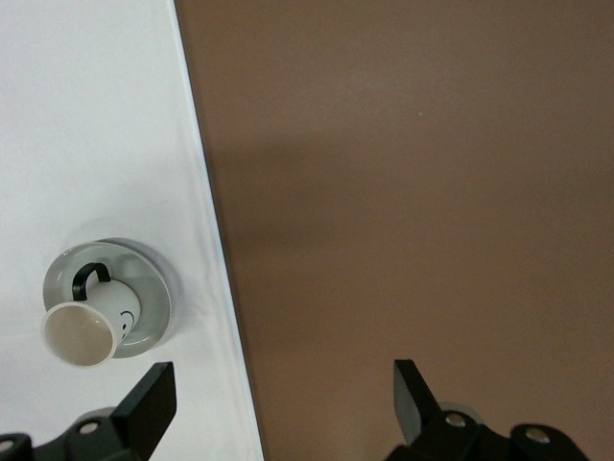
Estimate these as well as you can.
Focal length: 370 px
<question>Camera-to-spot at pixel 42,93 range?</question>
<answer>About 47.4 cm.</answer>
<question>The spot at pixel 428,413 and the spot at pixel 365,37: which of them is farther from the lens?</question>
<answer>The spot at pixel 365,37.</answer>
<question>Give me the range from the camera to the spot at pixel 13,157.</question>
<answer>About 49.8 cm.</answer>
